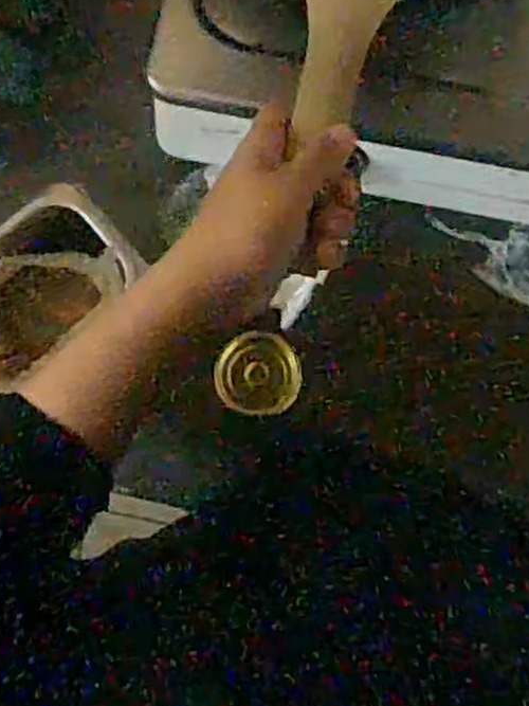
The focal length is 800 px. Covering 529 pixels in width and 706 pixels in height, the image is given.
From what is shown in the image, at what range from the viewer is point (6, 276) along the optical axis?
1.747ft

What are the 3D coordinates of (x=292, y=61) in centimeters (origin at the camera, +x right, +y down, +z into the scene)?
(1.9, -19.6, 52.8)

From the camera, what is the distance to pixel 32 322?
0.54 meters

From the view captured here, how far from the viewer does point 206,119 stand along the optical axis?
58.0cm

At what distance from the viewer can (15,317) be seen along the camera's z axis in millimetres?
538

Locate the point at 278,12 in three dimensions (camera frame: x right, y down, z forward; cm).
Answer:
(1.0, -22.8, 52.2)

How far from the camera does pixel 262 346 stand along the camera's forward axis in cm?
60.9

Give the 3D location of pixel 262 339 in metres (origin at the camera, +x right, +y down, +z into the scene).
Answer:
(-0.002, -0.011, 0.607)

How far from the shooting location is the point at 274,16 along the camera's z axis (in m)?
0.52

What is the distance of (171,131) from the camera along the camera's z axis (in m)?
0.58

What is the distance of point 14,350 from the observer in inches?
21.30

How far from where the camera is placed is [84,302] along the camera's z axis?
1.814ft
